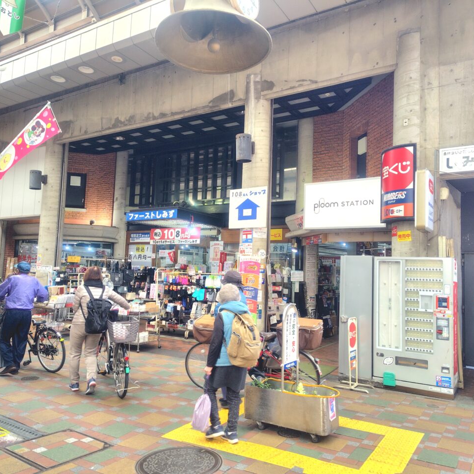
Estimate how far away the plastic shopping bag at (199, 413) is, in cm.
390.0
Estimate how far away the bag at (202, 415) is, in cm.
390.0
